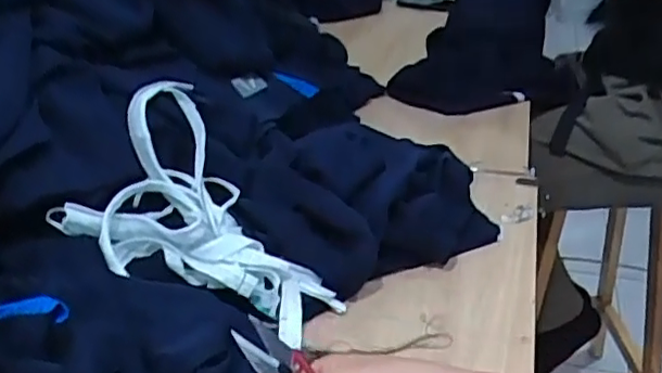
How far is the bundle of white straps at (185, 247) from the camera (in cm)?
61.3
